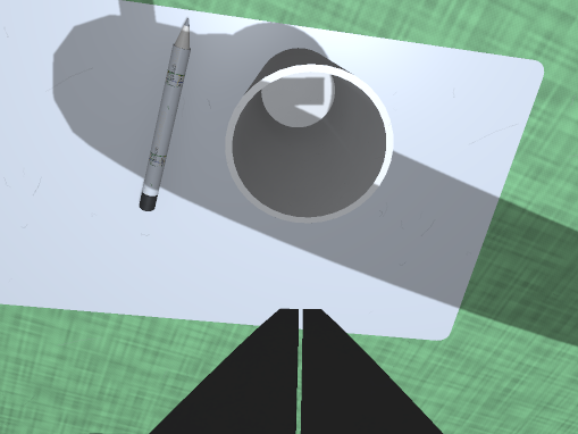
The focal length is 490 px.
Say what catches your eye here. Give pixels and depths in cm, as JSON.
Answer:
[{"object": "cup", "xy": [308, 139], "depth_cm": 29.1}, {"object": "pen", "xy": [166, 118], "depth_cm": 29.4}]

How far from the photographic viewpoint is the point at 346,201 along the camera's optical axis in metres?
0.227

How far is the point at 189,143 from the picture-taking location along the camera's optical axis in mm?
313

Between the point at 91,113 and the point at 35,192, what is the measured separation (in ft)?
0.229

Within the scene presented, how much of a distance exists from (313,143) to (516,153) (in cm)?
14.1

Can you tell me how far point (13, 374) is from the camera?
1.316 feet

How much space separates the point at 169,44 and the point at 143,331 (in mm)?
217

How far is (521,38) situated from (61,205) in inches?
12.14

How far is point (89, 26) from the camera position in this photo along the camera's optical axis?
277 millimetres

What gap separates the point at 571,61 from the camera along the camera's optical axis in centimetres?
29.6

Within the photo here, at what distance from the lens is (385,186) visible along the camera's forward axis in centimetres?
33.2

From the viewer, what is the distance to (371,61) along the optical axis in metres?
0.292

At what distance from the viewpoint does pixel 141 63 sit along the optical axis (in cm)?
28.8

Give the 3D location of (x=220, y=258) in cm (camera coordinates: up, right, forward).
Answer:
(-2.9, -4.9, 35.5)

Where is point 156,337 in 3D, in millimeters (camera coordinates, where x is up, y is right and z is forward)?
(-93, -103, 388)
